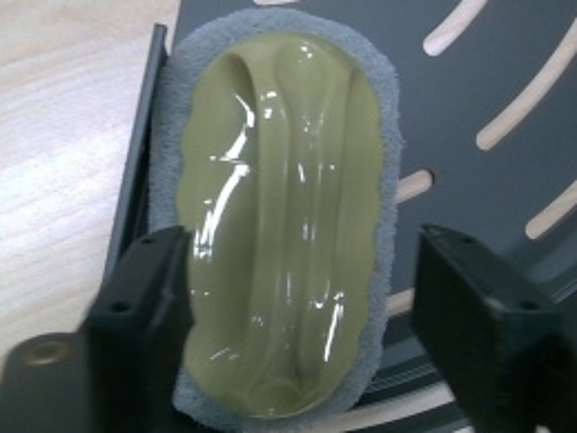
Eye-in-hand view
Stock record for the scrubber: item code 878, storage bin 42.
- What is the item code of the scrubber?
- 878
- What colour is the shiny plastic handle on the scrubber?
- The shiny plastic handle is olive green.
- So how far is the rack at (x=564, y=108) from the sponge at (x=286, y=222)? Give it in millimetres. Use a full sentence.
- A straight line from the rack at (x=564, y=108) to the sponge at (x=286, y=222) would be 128 mm long.
- Guess how far the rack at (x=564, y=108) is from the lens. Give it in millimetres. Use a full sentence.
- The range from the camera to the rack at (x=564, y=108) is 193 mm.
- How much farther away does the point at (x=529, y=30) sit than the sponge at (x=286, y=222)? Give it in millimetres. Use a full sentence.
- The distance from the camera to the point at (x=529, y=30) minus the distance to the sponge at (x=286, y=222) comes out to 53 mm.
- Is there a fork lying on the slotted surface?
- No, there isn't.
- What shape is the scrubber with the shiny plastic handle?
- A long oval
